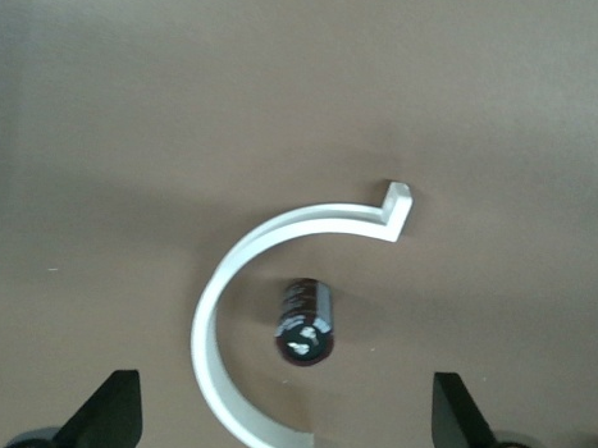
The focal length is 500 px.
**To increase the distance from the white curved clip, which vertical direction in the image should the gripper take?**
up

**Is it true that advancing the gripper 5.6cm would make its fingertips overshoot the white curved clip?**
no

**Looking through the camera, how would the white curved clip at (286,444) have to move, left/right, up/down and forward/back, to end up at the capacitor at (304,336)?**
right 1.3cm; up 8.1cm; back 5.9cm

